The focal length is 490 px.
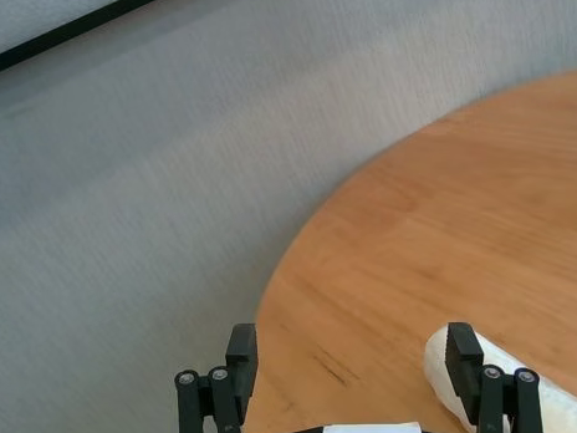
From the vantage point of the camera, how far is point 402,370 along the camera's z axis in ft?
1.009

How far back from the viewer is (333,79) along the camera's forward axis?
503 millimetres

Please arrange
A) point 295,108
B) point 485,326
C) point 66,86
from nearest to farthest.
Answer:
point 485,326
point 66,86
point 295,108

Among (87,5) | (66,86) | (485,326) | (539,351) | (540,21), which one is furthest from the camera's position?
(540,21)

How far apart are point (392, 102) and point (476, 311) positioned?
0.287 metres

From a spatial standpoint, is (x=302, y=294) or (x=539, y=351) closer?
(x=539, y=351)

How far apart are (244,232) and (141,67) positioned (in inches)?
7.89

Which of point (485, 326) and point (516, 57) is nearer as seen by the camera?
point (485, 326)

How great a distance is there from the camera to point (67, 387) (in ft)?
1.842

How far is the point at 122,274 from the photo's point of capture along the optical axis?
1.720 ft

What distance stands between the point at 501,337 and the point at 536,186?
6.28 inches

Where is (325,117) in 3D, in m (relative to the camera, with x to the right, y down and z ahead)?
(0.040, -0.106, 0.517)

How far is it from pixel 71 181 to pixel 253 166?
174mm

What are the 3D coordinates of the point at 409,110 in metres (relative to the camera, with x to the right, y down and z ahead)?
(0.138, -0.121, 0.543)

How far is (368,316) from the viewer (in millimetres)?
356

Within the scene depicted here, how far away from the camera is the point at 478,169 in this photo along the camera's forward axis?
44.6 cm

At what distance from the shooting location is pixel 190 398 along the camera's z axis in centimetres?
14.2

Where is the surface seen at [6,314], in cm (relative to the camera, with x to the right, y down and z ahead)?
(-27.9, 9.7, 50.6)

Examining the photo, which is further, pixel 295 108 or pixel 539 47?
pixel 539 47

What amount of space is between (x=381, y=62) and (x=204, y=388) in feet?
1.448

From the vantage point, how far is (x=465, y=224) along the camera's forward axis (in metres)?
0.392

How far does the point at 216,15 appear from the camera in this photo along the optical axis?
44.6 centimetres

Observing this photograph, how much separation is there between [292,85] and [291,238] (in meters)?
0.174
